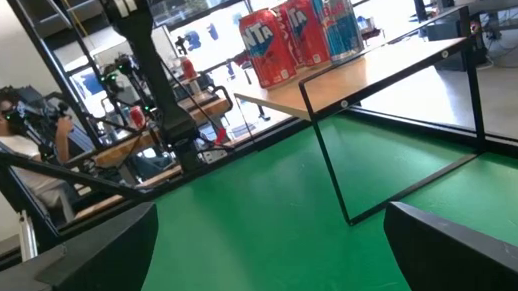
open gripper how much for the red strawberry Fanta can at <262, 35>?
0.062 meters.

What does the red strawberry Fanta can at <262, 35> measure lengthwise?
0.116 meters.

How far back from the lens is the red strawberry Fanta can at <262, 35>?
0.516 meters.

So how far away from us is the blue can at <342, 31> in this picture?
0.468 meters.

